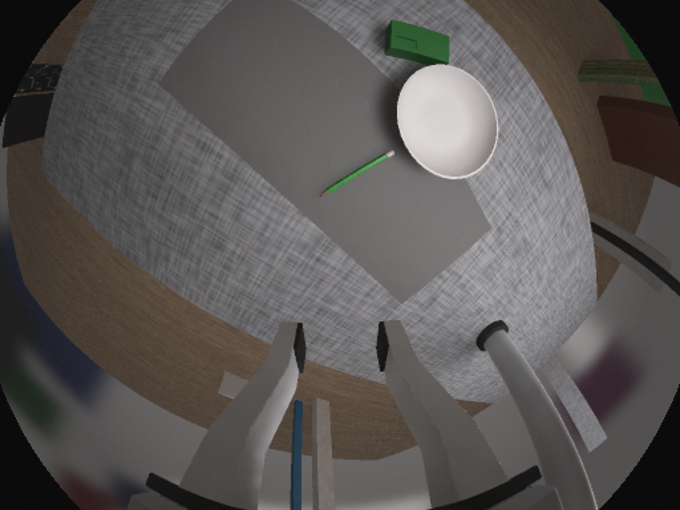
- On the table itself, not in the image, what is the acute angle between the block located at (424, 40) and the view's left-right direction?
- 4 deg
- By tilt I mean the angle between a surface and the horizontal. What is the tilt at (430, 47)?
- 0 deg
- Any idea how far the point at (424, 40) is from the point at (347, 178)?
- 0.21 m
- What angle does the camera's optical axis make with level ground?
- 63 deg
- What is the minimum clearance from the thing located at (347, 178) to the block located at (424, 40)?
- 0.13 m
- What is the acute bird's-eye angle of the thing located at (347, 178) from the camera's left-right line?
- 32 deg
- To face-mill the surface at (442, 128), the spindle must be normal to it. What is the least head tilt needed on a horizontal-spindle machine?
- 90 deg
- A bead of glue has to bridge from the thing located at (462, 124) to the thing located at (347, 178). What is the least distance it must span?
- 0.02 m
